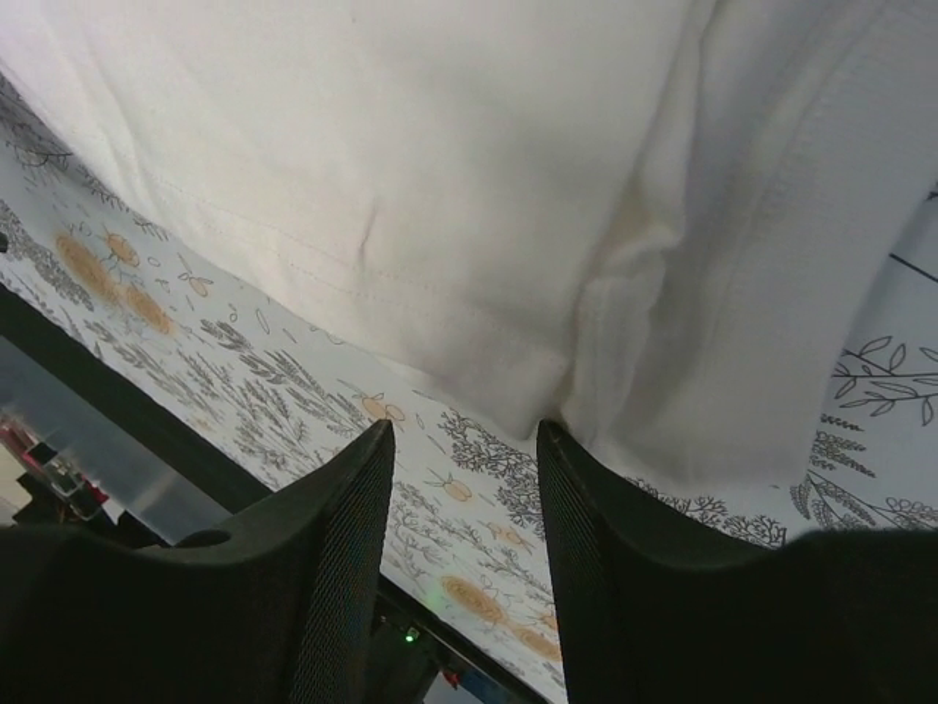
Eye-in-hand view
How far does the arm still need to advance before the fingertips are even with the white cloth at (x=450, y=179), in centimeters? Something like 2.3 cm.
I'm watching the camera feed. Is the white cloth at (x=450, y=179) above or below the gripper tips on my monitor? The white cloth at (x=450, y=179) appears above the gripper tips in the photo.
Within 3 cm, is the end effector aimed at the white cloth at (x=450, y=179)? No.
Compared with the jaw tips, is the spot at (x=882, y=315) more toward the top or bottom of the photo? The spot at (x=882, y=315) is nearer the top of the photo than the jaw tips.
